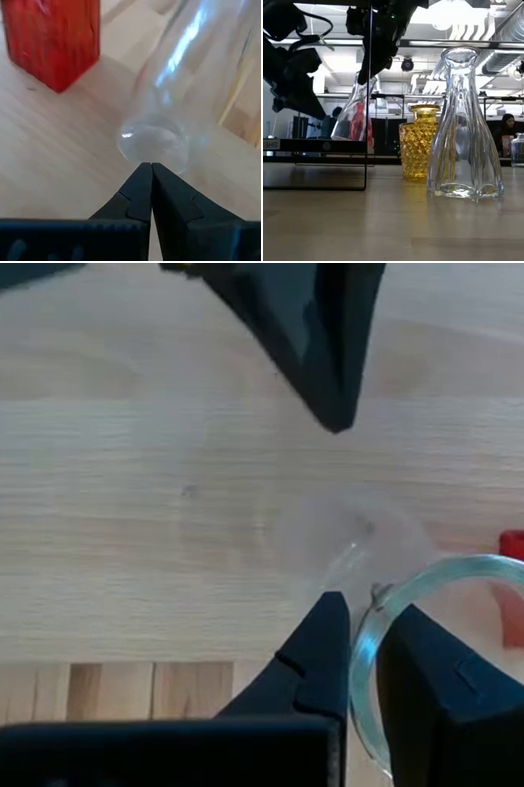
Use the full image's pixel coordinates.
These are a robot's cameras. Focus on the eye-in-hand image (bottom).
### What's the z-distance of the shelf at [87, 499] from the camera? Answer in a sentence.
From the viewpoint of this photo, the shelf at [87, 499] is 24.7 cm away.

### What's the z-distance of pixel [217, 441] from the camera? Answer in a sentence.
From the viewpoint of this photo, pixel [217, 441] is 24.7 cm away.

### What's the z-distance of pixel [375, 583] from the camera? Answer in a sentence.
From the viewpoint of this photo, pixel [375, 583] is 23.5 cm away.

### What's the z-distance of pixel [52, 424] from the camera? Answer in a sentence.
From the viewpoint of this photo, pixel [52, 424] is 25.3 cm away.

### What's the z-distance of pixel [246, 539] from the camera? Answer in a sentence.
From the viewpoint of this photo, pixel [246, 539] is 24.0 cm away.

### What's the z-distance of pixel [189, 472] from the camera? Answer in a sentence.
From the viewpoint of this photo, pixel [189, 472] is 24.6 cm away.

